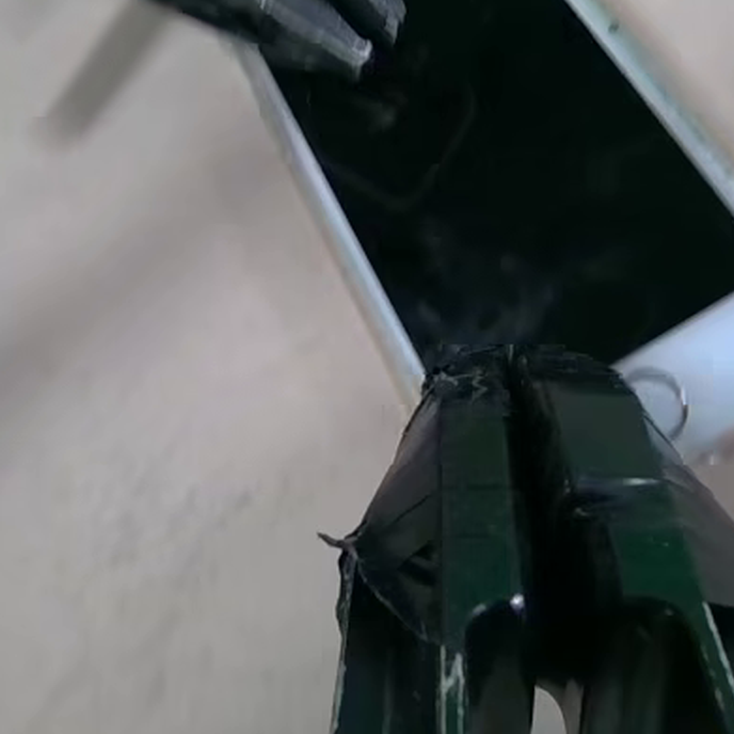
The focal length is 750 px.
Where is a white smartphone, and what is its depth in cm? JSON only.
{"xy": [510, 187], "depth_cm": 11.1}
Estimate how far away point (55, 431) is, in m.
0.133
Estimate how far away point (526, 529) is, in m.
0.062
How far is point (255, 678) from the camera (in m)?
0.105
